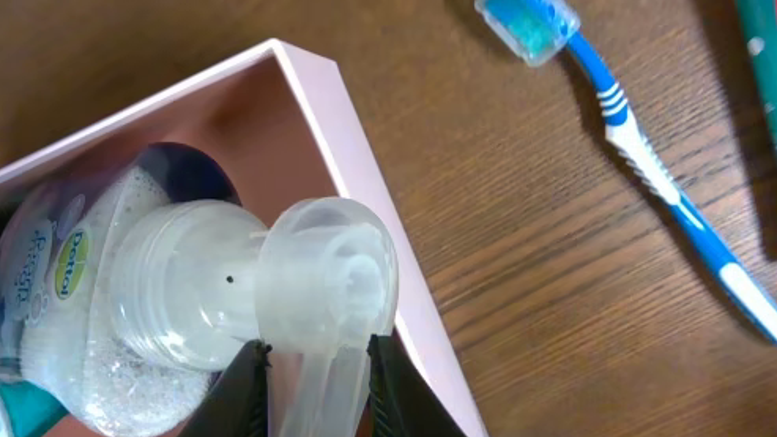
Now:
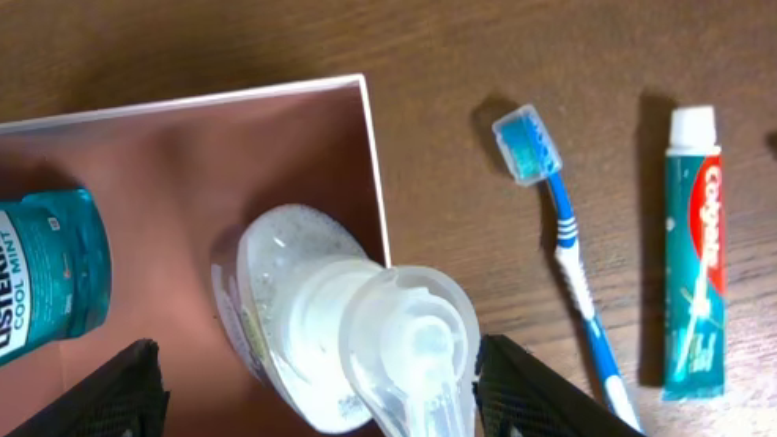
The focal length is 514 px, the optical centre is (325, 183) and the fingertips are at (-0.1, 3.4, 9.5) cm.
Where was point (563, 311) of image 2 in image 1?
[638, 201]
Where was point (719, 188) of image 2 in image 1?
out of view
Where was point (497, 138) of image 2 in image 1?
[485, 17]
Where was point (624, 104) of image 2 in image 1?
out of view
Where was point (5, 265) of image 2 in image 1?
out of view
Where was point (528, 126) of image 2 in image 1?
out of view
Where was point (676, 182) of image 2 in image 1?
out of view
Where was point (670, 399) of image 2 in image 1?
out of view
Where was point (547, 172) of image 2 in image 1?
[563, 38]
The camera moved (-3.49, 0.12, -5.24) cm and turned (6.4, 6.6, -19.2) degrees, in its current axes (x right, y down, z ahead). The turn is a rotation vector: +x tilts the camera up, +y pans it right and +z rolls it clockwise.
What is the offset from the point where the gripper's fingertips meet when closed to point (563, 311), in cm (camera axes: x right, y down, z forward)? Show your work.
Same point in image 1: (638, 201)
Lens distortion: small
Without the rotation = (638, 201) rotated by (-6.4, -6.6, 19.2) degrees = (537, 344)
Shift in y = 344 − 311 = 33 px
Pixels from centre = 344 − 183 = 161 px
Depth = (focal length × move down − pixels from centre × move ahead) ÷ shift = (514 × 0.12 − 161 × (-5.24)) ÷ 33 = (61.68 − (-843.64)) ÷ 33 = 905.32 ÷ 33 = 27.4 cm
Right of the camera = (x − centre x) × depth ÷ focal length = (563 − 325) × 27.4 ÷ 514 = 12.7 cm
Down from the camera = (y − centre y) × depth ÷ focal length = (311 − 183) × 27.4 ÷ 514 = 6.8 cm
Offset = (right, down, depth) − fingertips = (12.7, 6.8, 27.4) − (-0.1, 3.4, 9.5) = (12.8, 3.4, 17.9) cm
Between the fingers? no
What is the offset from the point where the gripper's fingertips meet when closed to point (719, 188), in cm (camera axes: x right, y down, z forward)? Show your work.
Same point in image 1: out of view, so can't triangulate
Estimated depth ≈ 24.0 cm
Right of the camera ≈ 18.7 cm
Down from the camera ≈ 0.2 cm
Offset = (right, down, depth) − fingertips = (18.7, 0.2, 24.0) − (-0.1, 3.4, 9.5) = (18.8, -3.2, 14.5) cm
Between the fingers? no
